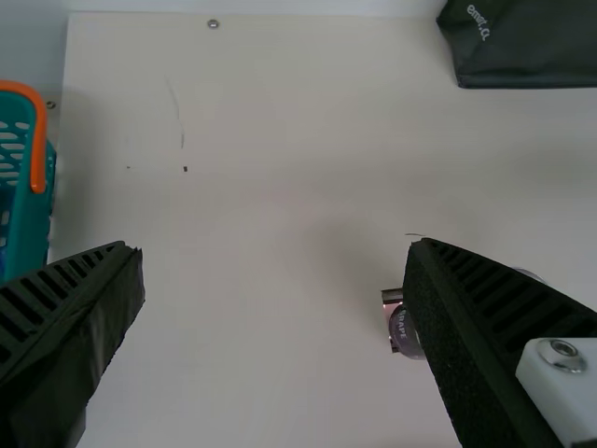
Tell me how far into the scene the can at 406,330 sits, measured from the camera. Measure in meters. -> 0.330 m.
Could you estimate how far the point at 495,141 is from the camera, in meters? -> 0.460 m.
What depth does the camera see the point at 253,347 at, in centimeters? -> 33.4 cm.
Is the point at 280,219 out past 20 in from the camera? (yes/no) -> No.
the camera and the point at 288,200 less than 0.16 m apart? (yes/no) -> No.
